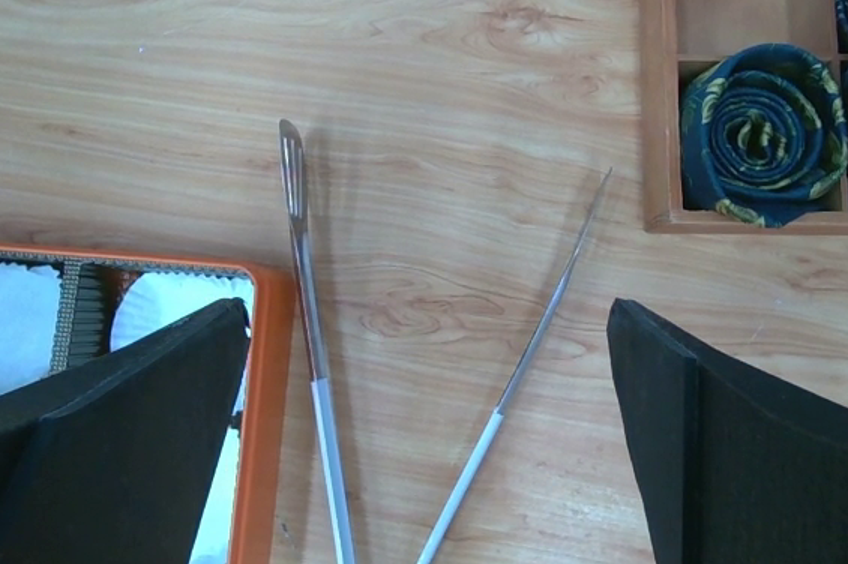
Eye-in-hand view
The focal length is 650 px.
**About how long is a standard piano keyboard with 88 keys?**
It is about 1.2 metres long, or roughly 4 feet.

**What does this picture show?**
Two thin metal tools with pale handles lie on a wood-grain surface between an orange-rimmed box holding white items and a wooden compartment box holding a rolled dark patterned cloth, with black gripper fingers at the lower edges.

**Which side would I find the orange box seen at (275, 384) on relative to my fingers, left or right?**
left

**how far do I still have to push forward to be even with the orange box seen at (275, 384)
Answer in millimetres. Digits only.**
81

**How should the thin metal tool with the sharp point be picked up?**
Grip it by its pale handle and keep the pointed tip facing away from people and the cloth.

